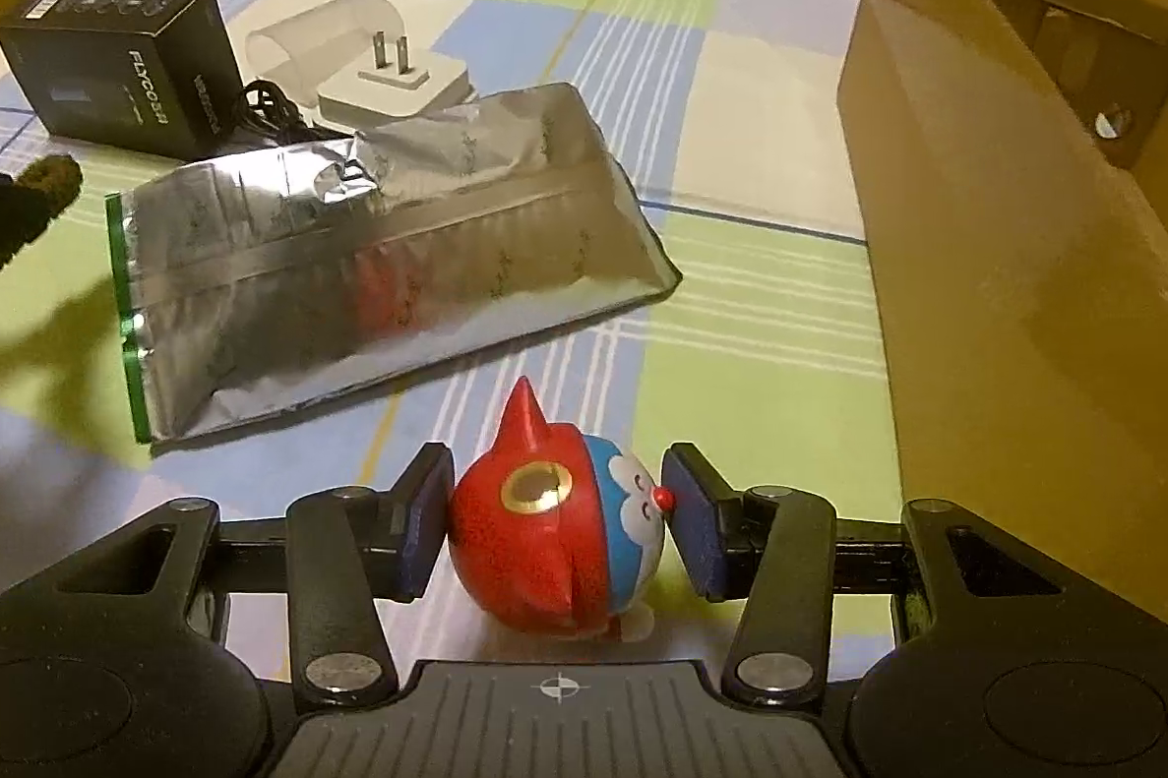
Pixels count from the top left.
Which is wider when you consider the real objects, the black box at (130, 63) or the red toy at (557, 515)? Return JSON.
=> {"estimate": "black box"}
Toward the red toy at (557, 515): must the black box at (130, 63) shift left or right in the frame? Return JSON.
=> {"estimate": "right"}
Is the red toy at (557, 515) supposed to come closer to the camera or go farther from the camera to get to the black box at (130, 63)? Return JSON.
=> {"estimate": "farther"}
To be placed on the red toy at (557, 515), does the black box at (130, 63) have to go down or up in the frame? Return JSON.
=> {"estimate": "down"}
